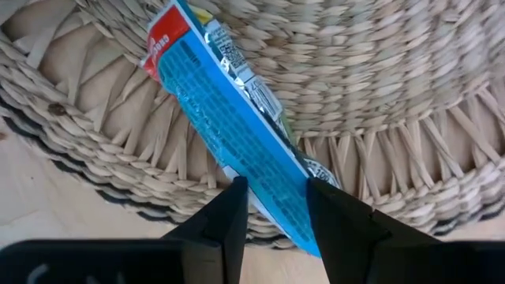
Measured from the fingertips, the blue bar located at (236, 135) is 1.1 inches away.
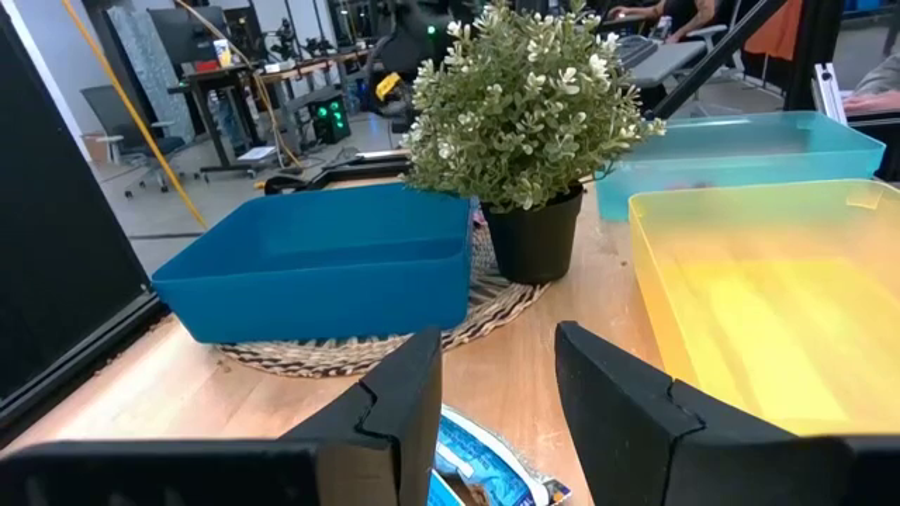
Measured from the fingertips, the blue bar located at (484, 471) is 5.6 inches away.
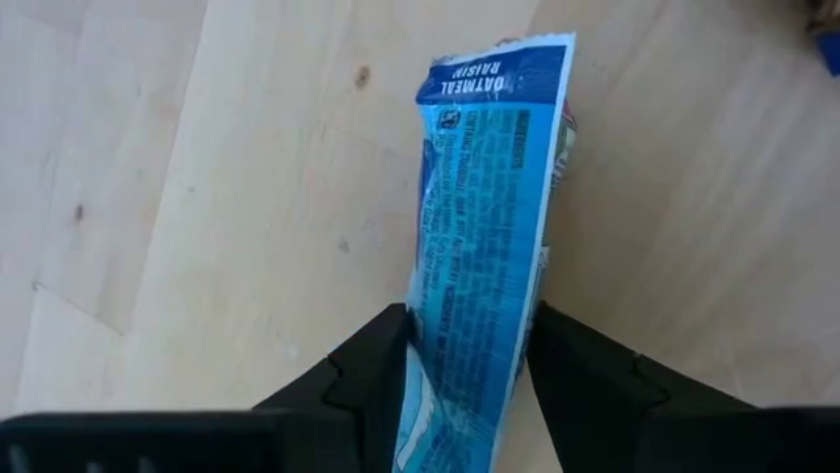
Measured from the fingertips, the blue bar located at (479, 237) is 1.3 inches away.
